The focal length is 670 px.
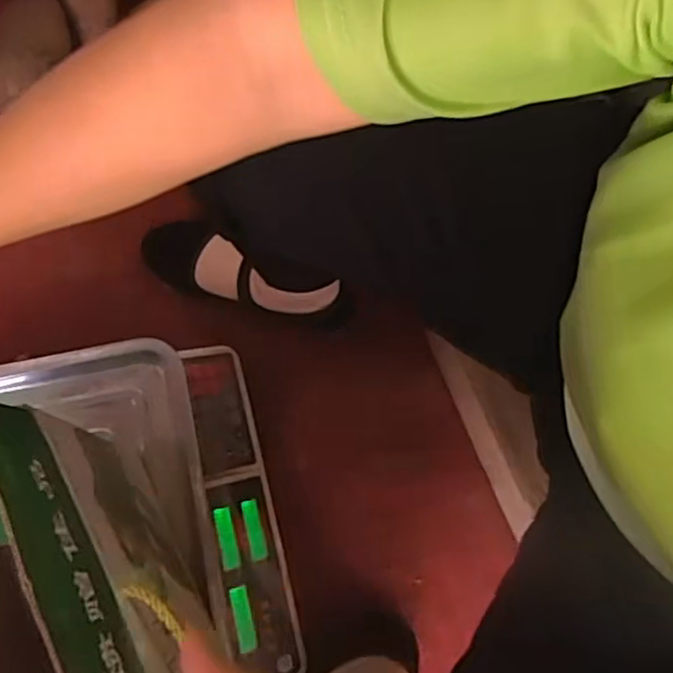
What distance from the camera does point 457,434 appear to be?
2.542 feet

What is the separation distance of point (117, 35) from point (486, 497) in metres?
0.635

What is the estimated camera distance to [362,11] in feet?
0.721

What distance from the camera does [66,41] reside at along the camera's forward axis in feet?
2.337

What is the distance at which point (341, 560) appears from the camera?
736mm

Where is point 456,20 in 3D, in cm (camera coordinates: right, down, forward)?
(3.6, -10.1, 21.0)

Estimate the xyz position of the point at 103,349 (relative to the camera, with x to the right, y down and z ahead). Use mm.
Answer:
(-221, 11, 601)

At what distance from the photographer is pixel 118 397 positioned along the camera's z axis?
2.014 feet

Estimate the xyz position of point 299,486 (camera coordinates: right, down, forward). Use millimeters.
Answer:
(-48, 157, 743)

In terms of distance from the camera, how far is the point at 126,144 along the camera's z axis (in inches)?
10.21

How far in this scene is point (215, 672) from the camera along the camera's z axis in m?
0.253

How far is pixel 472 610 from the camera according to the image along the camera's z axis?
2.403 ft

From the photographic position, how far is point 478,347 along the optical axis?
495mm
